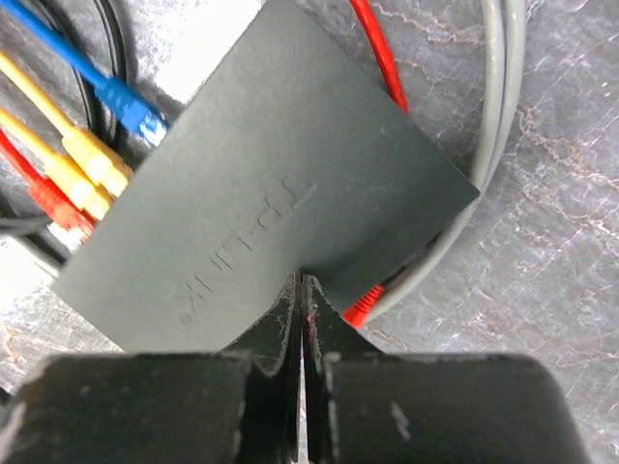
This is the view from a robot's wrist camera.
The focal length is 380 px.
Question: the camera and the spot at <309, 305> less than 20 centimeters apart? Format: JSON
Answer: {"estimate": true}

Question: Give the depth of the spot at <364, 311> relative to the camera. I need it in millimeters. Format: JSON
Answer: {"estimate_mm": 175}

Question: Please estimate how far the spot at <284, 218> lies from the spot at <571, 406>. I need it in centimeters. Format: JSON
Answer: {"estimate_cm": 18.9}

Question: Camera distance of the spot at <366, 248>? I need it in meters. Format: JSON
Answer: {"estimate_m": 0.146}

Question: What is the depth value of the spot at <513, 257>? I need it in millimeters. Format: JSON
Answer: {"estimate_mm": 176}

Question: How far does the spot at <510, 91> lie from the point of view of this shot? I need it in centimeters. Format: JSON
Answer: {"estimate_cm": 15.1}

